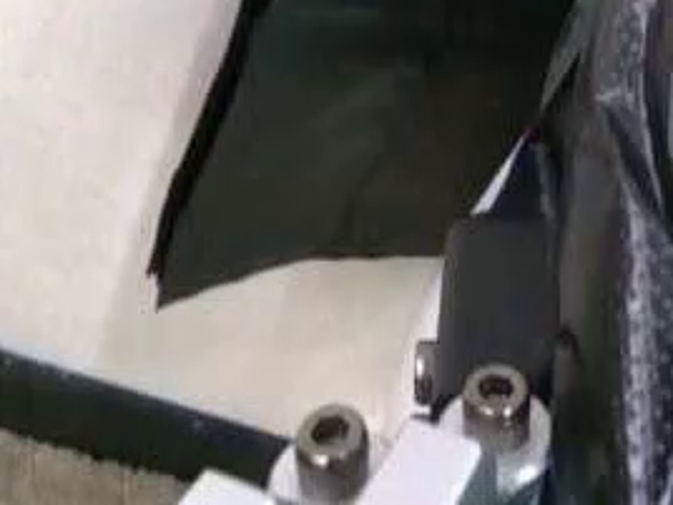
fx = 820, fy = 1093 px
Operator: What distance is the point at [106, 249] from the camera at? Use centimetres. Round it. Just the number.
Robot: 43
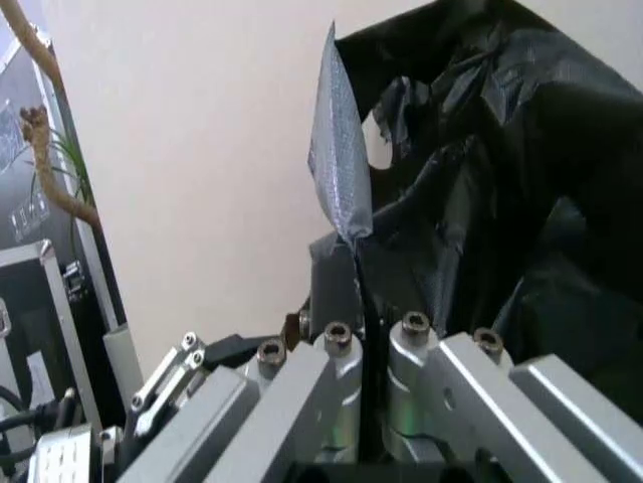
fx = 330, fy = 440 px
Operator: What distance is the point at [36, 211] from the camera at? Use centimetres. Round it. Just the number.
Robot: 129
